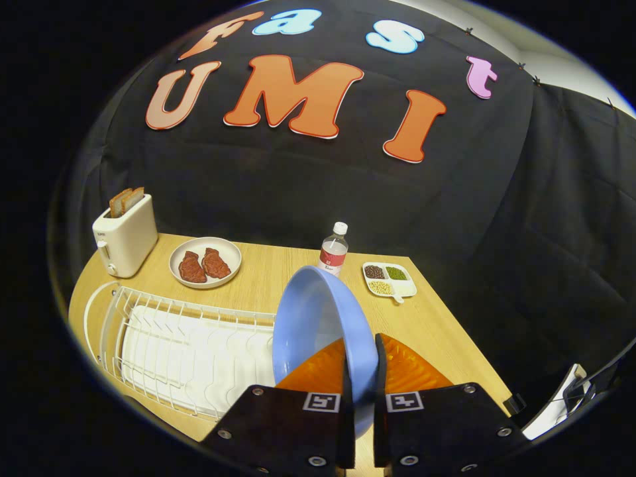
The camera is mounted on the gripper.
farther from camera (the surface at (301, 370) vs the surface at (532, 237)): The surface at (532, 237)
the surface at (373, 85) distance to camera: 47.3 centimeters
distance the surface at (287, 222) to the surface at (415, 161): 47.8 centimeters
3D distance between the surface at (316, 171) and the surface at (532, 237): 85.1 centimeters
